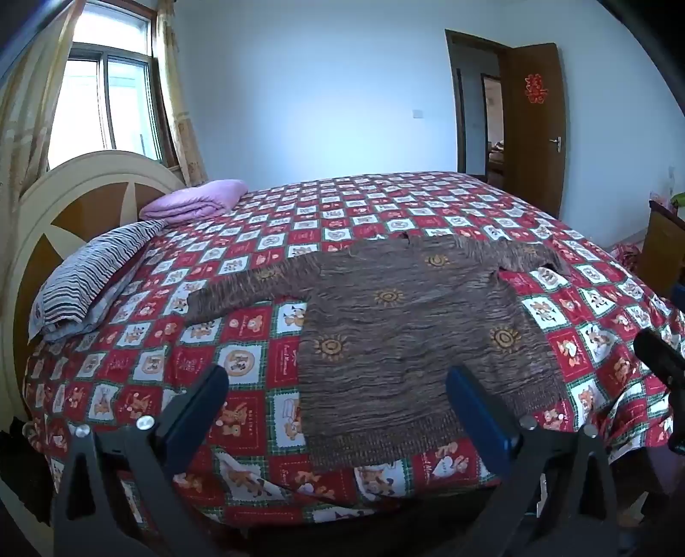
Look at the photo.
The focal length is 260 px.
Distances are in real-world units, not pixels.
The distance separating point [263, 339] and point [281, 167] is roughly 2.182 metres.
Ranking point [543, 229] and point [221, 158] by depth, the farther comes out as point [221, 158].
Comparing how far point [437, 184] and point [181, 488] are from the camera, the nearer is point [181, 488].
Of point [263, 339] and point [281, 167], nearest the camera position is point [263, 339].
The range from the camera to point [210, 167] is 2.094 metres.
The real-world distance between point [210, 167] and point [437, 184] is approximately 2.040 metres.
